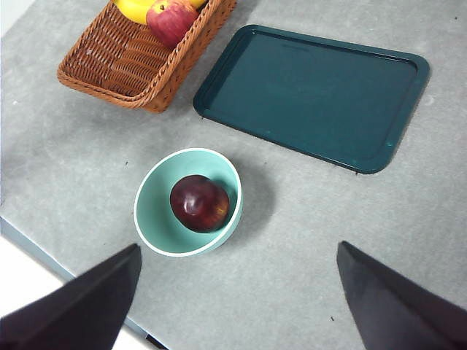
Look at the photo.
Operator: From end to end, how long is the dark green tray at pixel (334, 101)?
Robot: 0.269 m.
